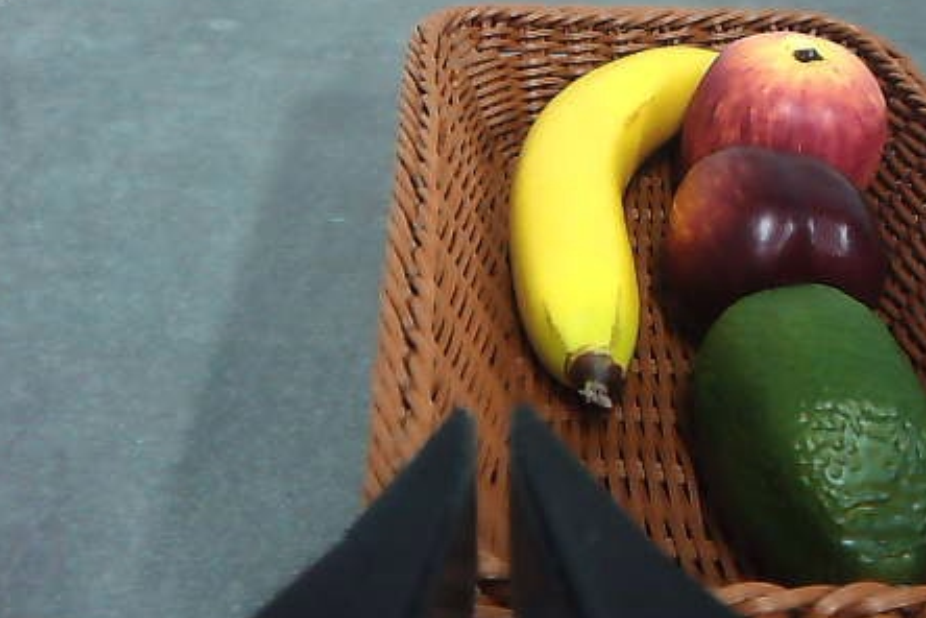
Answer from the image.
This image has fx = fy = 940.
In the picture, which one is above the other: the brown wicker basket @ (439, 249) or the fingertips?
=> The brown wicker basket @ (439, 249).
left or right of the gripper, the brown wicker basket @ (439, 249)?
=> Left.
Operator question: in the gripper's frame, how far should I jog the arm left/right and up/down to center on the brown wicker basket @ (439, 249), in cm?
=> Left: 1.5 centimetres and down: 2.7 centimetres.
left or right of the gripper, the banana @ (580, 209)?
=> Right.
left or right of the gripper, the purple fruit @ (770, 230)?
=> Right.
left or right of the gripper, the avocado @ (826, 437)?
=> Right.
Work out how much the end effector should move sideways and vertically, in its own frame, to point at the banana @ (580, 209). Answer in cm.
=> Right: 2.6 centimetres and down: 3.3 centimetres.
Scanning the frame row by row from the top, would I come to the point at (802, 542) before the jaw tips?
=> No.
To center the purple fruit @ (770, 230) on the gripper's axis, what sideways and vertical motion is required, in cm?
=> Right: 7.8 centimetres and down: 3.0 centimetres.
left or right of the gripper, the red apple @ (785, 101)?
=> Right.
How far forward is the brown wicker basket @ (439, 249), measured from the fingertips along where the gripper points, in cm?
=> 12.4 centimetres.
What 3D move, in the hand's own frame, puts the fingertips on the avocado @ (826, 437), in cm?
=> Right: 7.2 centimetres, down: 4.9 centimetres and forward: 7.2 centimetres.
